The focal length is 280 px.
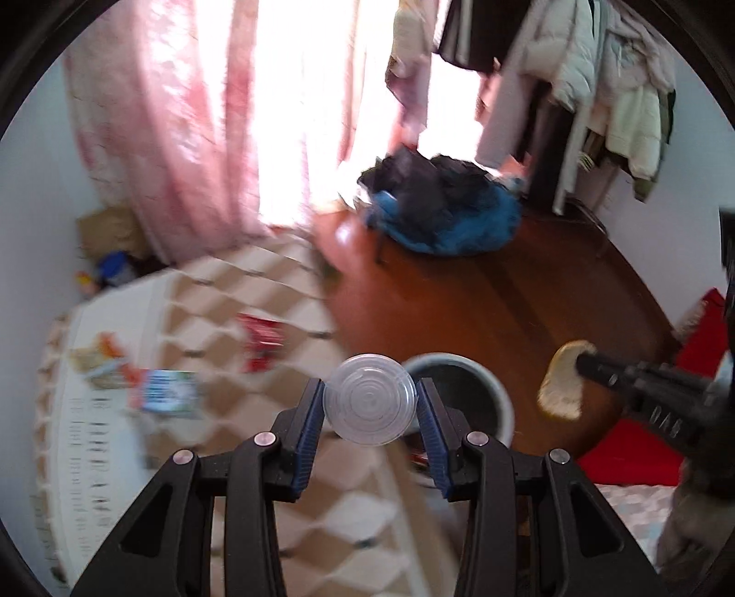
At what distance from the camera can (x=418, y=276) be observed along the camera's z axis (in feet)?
3.36

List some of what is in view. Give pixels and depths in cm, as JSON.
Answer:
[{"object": "worktop", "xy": [221, 294], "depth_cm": 37.0}, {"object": "pink curtain", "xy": [193, 138], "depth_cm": 60.1}]

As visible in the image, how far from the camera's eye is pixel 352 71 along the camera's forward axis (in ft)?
2.23

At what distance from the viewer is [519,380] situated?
80.6cm

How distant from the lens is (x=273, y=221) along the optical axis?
1.06 metres

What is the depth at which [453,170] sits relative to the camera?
890 mm

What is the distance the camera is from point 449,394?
610 millimetres

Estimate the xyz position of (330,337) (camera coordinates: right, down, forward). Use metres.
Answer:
(-0.050, 0.031, 0.347)

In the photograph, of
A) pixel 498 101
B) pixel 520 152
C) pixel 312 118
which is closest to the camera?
pixel 498 101

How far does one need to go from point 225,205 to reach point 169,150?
1.003 feet

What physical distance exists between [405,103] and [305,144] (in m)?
0.37

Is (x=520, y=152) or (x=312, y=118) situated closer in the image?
(x=312, y=118)

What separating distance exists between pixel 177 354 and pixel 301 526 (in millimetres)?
262

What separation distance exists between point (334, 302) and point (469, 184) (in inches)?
24.94

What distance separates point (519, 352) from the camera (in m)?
0.87

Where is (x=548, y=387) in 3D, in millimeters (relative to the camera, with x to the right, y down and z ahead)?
(138, 58, 181)

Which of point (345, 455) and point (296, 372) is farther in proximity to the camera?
point (296, 372)

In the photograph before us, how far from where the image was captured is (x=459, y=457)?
2.91 inches
